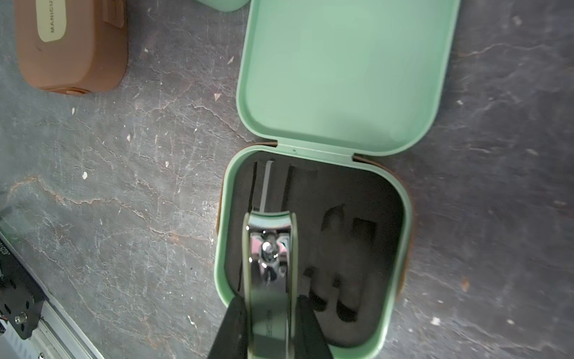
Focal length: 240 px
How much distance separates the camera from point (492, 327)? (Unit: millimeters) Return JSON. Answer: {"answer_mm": 131}
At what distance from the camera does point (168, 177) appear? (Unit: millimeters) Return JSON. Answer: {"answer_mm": 190}
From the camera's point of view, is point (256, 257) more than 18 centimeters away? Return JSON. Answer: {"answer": false}
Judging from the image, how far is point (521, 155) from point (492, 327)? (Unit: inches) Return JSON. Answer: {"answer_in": 3.3}
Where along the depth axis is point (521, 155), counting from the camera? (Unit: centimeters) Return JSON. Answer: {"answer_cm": 12.2}
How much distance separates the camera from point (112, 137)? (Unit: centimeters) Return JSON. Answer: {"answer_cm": 20.7}
